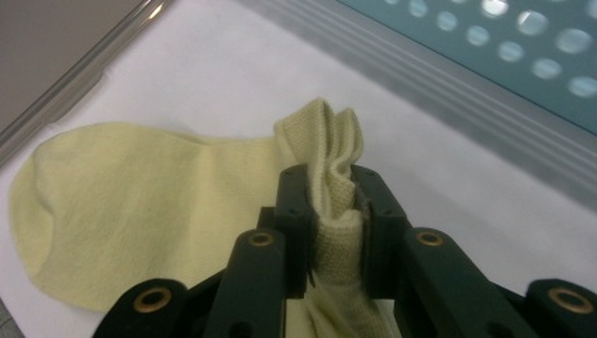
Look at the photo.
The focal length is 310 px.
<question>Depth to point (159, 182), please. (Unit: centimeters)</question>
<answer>Approx. 14.0 centimetres</answer>
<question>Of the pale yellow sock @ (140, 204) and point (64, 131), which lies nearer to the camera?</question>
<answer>The pale yellow sock @ (140, 204)</answer>
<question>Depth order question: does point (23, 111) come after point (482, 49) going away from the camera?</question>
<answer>Yes</answer>
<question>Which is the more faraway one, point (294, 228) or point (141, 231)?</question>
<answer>Point (141, 231)</answer>
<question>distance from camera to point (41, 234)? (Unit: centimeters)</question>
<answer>Approx. 13.8 centimetres</answer>
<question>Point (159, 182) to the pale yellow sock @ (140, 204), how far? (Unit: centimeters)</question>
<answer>Approx. 1.3 centimetres</answer>
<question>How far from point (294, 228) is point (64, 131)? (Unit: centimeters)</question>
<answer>Approx. 15.8 centimetres</answer>
